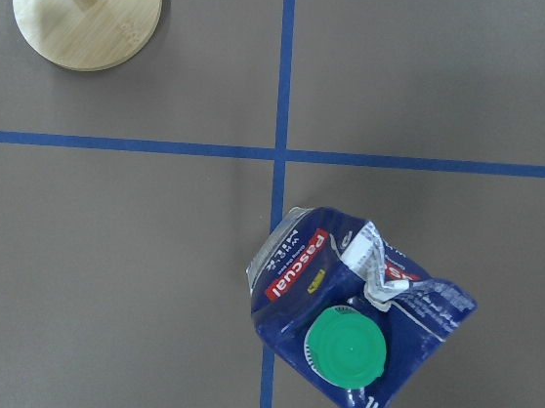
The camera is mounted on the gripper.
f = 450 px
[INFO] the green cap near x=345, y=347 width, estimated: 0.034 meters.
